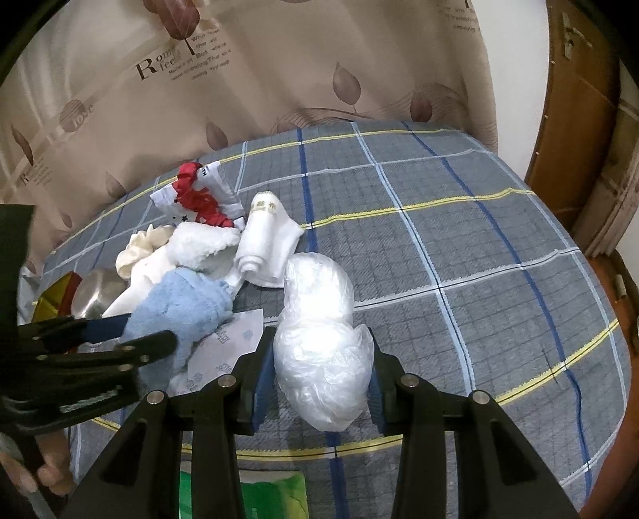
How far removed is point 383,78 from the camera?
0.343 m

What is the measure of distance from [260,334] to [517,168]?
815 mm

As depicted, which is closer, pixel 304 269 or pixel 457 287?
pixel 304 269

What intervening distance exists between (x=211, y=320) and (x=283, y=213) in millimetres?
118

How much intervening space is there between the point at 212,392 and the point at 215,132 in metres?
0.472

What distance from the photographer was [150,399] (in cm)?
6.1

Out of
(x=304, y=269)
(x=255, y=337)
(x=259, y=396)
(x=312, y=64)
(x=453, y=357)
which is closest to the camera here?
(x=259, y=396)

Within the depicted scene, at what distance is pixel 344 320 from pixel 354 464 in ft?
0.355

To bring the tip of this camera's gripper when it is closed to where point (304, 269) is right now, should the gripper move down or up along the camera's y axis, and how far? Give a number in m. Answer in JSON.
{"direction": "up", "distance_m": 0.037}

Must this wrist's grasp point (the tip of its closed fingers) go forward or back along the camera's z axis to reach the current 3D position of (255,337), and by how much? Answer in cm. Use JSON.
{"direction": "forward", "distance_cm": 5.7}

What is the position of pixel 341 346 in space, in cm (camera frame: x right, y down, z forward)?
(0.9, 2.9, 9.0)

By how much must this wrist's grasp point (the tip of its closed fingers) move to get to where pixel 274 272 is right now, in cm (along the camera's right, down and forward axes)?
(-3.8, -3.5, 7.6)

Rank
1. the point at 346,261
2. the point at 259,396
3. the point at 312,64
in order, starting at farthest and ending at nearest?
1. the point at 312,64
2. the point at 346,261
3. the point at 259,396

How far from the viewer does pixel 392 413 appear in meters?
0.066

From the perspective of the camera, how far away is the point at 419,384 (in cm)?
7.4

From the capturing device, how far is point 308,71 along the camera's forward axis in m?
0.328

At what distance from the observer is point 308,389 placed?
3.35 inches

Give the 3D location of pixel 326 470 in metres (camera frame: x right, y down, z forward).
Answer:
(0.005, 0.131, 0.122)

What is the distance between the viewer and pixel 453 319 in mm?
172

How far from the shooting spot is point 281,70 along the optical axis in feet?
1.048

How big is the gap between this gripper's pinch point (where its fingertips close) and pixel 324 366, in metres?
0.042

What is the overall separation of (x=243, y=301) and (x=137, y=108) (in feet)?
1.468

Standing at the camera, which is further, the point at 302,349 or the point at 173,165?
the point at 173,165

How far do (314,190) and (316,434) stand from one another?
269 mm

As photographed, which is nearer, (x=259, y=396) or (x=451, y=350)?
(x=259, y=396)

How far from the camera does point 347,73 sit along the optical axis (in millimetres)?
337

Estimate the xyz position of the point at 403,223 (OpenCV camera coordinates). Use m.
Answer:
(0.089, -0.050, 0.245)
